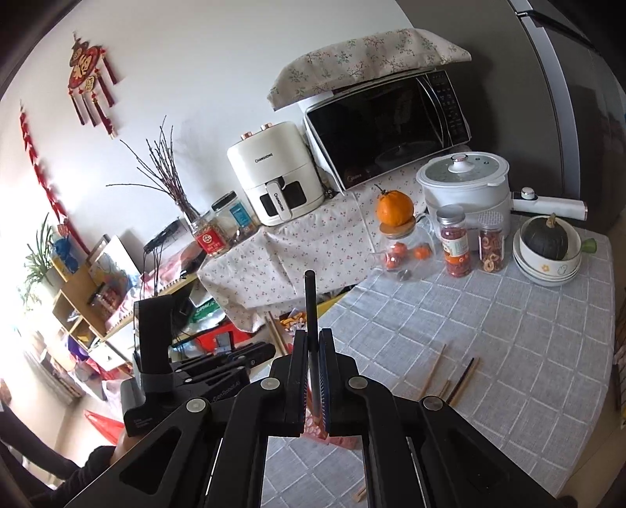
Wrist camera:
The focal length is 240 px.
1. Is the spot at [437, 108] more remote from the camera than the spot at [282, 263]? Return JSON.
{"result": false}
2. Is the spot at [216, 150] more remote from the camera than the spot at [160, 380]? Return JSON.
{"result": true}
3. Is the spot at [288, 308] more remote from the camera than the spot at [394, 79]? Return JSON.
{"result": true}
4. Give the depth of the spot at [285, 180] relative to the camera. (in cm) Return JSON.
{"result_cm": 64.8}
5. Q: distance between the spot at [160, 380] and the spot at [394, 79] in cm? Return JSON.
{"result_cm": 74.4}
